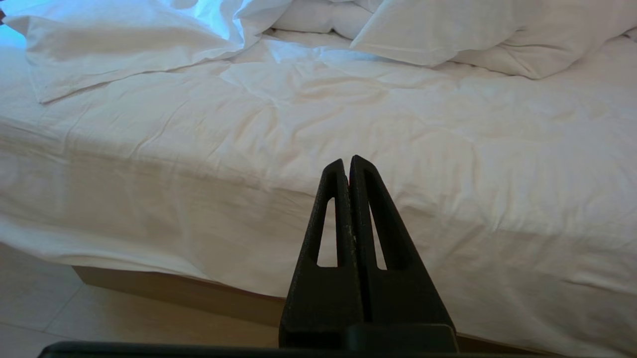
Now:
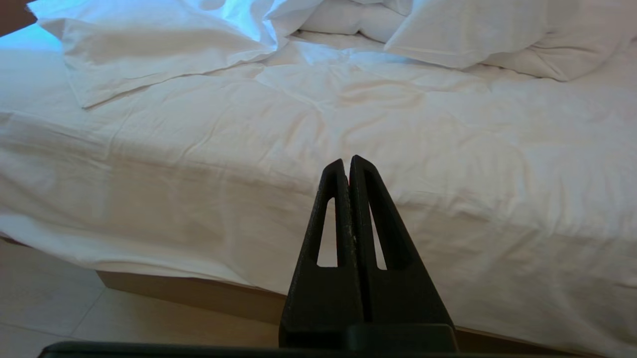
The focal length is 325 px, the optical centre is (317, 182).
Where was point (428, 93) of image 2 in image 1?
[392, 90]
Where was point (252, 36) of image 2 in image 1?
[222, 34]
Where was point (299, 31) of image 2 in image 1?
[273, 29]
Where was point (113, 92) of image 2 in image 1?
[72, 88]
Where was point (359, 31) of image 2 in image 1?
[333, 29]
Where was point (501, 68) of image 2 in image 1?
[473, 66]
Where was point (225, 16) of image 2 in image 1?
[196, 14]
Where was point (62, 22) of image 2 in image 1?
[27, 19]
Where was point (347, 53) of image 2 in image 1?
[317, 51]
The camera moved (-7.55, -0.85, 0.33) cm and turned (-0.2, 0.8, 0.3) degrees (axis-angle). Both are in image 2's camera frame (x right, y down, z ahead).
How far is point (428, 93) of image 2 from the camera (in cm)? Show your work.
In image 1: (392, 90)
Lens distortion: small
Corrected for the turn = (392, 90) rotated by (0.2, -0.8, -0.3) degrees = (387, 89)
Disparity in x = 387 - 428 = -41 px
Pixels from centre = 387 - 317 = 70 px
Depth = (focal length · move right - pixels from centre · move ahead) / disparity = (325 · (-7.55) - 70 · 0.33) / (-41) = (-2453.75 - 23.1) / (-41) = -2476.85 / (-41) = 60.4 cm
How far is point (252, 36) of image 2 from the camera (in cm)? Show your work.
In image 1: (222, 34)
Lens distortion: small
Corrected for the turn = (222, 34) rotated by (0.2, -0.8, -0.3) degrees = (216, 33)
Disparity in x = 216 - 252 = -36 px
Pixels from centre = 216 - 317 = -101 px
Depth = (focal length · move right - pixels from centre · move ahead) / disparity = (325 · (-7.55) - (-101) · 0.33) / (-36) = (-2453.75 - (-33.33)) / (-36) = -2420.42 / (-36) = 67.2 cm
